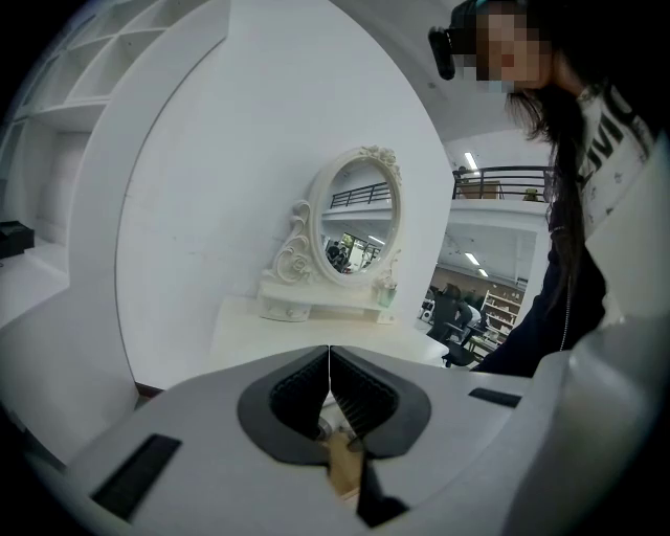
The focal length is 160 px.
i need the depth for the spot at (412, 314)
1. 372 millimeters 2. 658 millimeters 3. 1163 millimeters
3

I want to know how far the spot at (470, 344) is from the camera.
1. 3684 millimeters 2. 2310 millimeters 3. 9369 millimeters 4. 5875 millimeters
2

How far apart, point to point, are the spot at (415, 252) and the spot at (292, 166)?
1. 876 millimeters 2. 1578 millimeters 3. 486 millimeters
1

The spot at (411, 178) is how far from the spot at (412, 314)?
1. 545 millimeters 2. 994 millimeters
2

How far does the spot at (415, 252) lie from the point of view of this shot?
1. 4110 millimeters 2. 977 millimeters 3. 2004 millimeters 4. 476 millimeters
2

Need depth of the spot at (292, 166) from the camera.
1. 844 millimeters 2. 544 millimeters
2

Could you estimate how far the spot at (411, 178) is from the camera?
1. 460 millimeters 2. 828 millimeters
2

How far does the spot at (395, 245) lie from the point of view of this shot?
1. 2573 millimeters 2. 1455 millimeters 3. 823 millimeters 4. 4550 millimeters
3

